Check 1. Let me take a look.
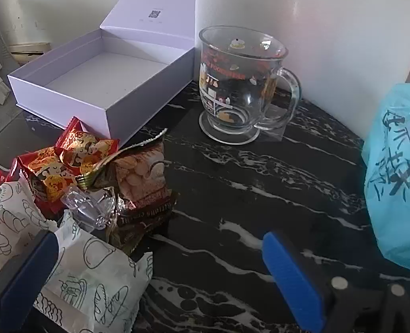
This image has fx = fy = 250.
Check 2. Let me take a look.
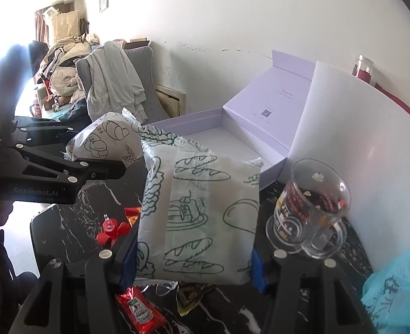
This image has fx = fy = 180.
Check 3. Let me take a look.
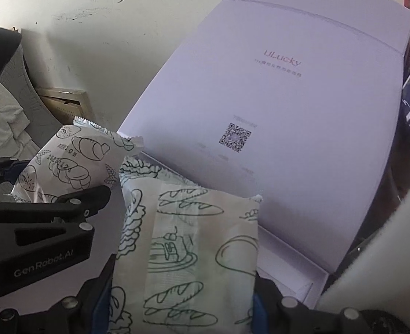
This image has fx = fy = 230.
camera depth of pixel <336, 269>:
121 mm
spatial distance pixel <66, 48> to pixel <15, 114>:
267 mm
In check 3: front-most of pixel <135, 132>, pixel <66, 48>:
pixel <135, 132>
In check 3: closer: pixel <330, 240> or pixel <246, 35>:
pixel <330, 240>
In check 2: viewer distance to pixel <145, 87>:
909 mm
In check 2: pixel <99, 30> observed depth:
1425 mm
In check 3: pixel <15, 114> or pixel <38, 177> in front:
pixel <38, 177>
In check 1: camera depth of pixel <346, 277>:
191 mm
